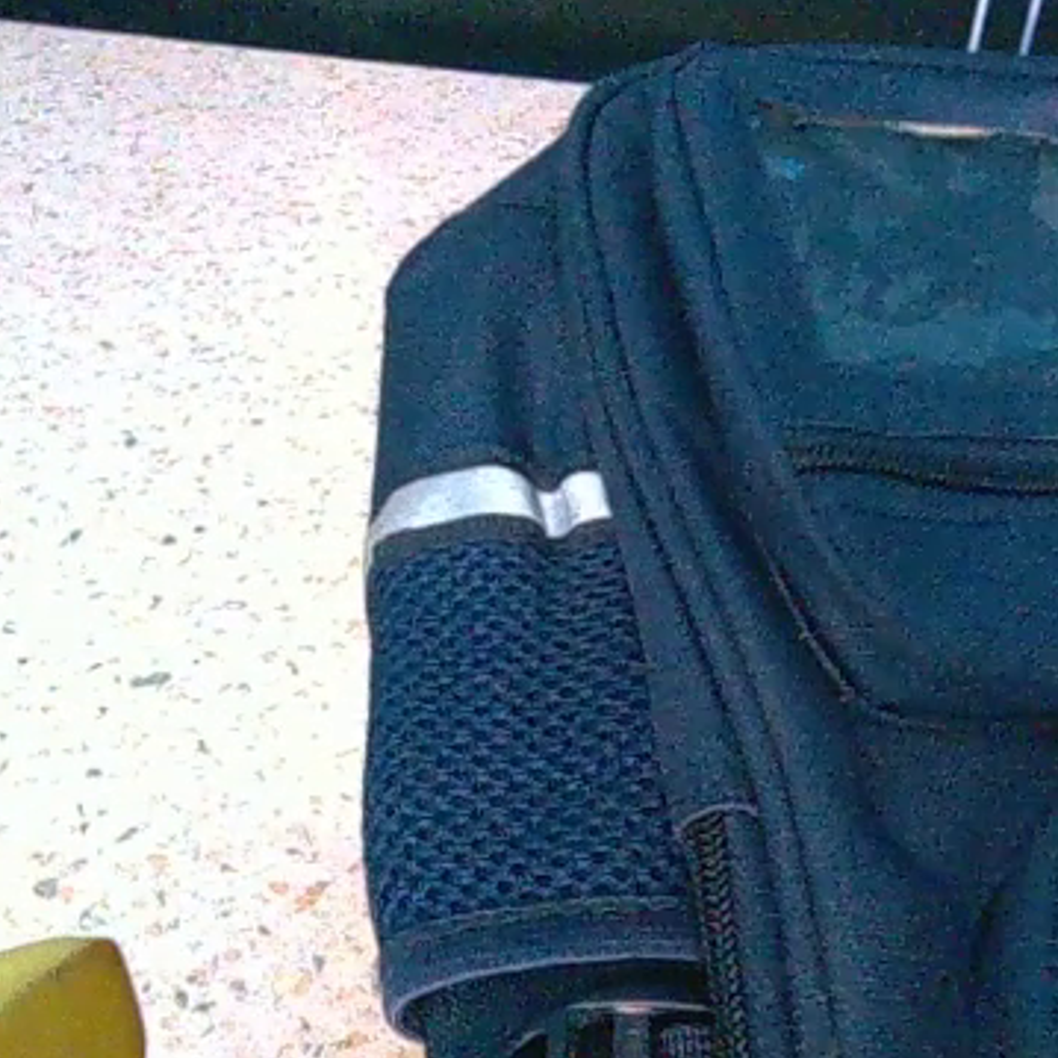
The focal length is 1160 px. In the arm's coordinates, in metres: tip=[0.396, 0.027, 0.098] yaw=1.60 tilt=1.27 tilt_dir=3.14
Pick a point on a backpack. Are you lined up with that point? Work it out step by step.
Backpack: pixel (920, 587)
Going straight down, the gripper lands: below the image
Offset right in the image ~ 0.033 m
Offset up in the image ~ 0.073 m
Image right, in the arm's axes = (cos(yaw), sin(yaw)) = (cos(1.60), sin(1.60)) = (-0.029, 1.000)
Image up, in the arm's axes = (-sin(yaw), cos(yaw)) = (-1.000, -0.029)
Move = offset right * image right + offset up * image up = 0.033 * (-0.029, 1.000) + 0.073 * (-1.000, -0.029) = (-0.074, 0.031) m
Goal = tip + move = (0.396, 0.027) + (-0.074, 0.031) = (0.322, 0.058) m
Length of the move = sqrt((-0.074)**2 + 0.031**2) = 0.080 m
Lined up (within 0.02 m)? 0.080 >= 0.02, so no
